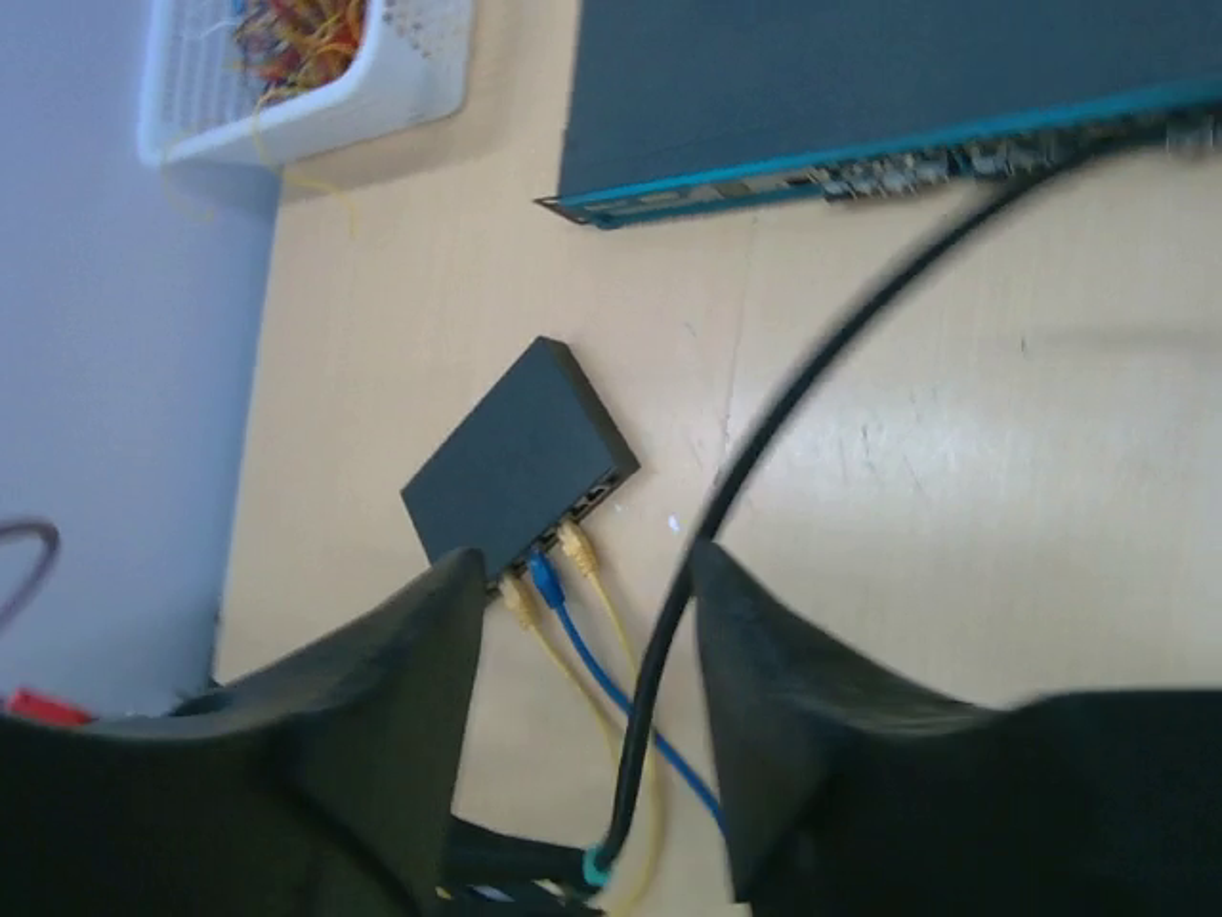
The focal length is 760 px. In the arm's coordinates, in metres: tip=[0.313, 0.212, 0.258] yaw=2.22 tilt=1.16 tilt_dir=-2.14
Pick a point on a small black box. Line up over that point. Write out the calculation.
Small black box: pixel (537, 457)
Going straight down, the gripper lands at: (938, 572)
Error right in the picture: about -0.211 m
Error up in the picture: about 0.072 m
Picture right, in the arm's axes = (cos(yaw), sin(yaw)) = (cos(2.22), sin(2.22)) = (-0.605, 0.797)
Picture up, in the arm's axes = (-sin(yaw), cos(yaw)) = (-0.797, -0.605)
Move = error right * picture right + error up * picture up = -0.211 * (-0.605, 0.797) + 0.072 * (-0.797, -0.605) = (0.070, -0.212) m
New position = tip + move = (0.313, 0.212) + (0.070, -0.212) = (0.383, 0.000) m
Distance to move = sqrt(0.070^2 + (-0.212)^2) = 0.223 m
Lined up already (within 0.02 m)? 0.223 >= 0.02, so no
